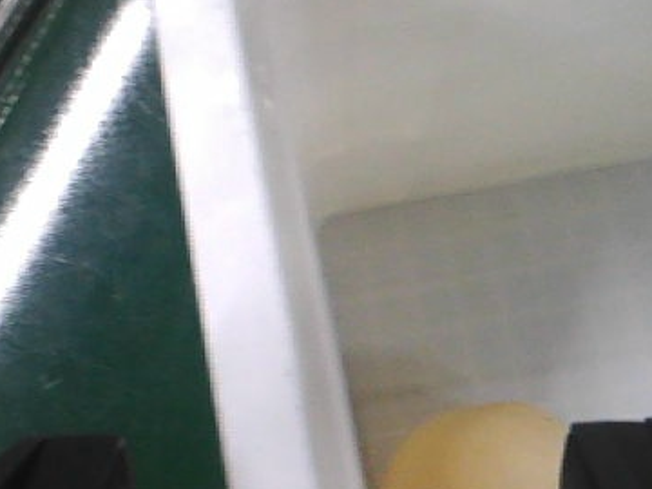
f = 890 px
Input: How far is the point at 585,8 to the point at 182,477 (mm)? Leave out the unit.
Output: 232
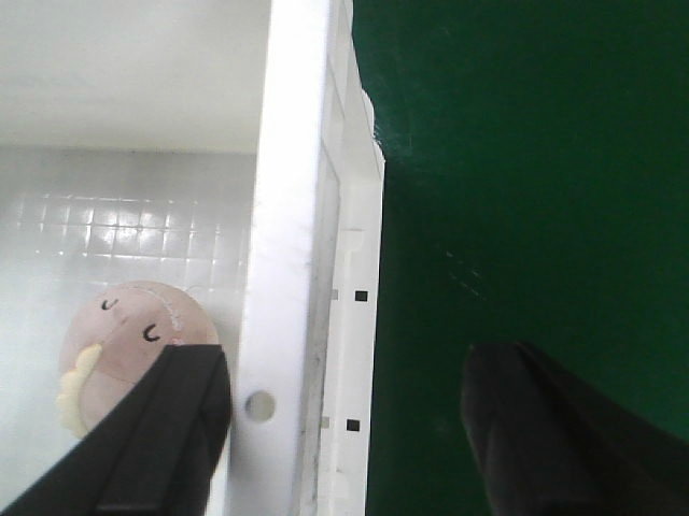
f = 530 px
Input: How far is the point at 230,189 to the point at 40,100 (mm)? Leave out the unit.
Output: 117
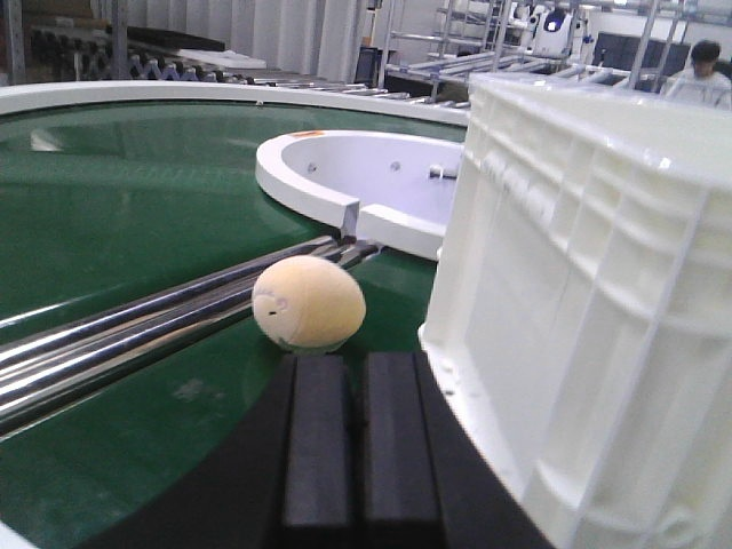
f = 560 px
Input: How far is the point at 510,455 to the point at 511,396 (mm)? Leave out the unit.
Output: 34
